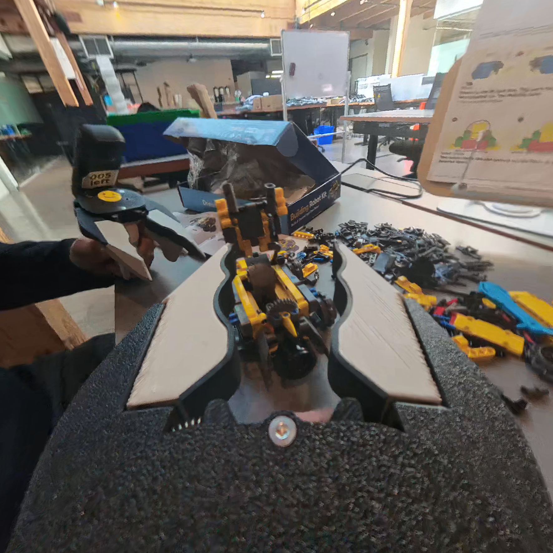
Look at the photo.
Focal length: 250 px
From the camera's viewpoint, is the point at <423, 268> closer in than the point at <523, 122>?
yes
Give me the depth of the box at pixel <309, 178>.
roughly 519 mm
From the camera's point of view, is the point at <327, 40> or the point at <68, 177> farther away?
the point at <68, 177>
